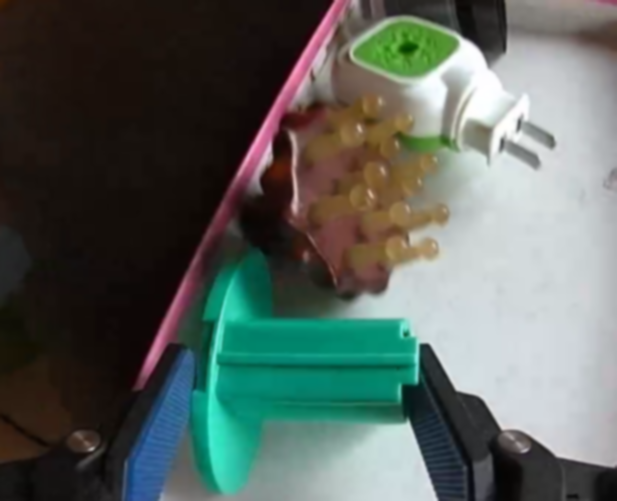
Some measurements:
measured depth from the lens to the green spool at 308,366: 11.2 centimetres.
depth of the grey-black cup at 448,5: 18.0 centimetres.
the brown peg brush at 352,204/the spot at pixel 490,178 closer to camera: The brown peg brush at 352,204.
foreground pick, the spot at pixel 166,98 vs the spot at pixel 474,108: The spot at pixel 474,108.
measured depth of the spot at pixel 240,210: 15.9 centimetres.
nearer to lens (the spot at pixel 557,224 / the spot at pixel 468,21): The spot at pixel 557,224.
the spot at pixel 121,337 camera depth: 17.8 centimetres.
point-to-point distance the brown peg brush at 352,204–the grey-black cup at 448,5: 12.8 centimetres.
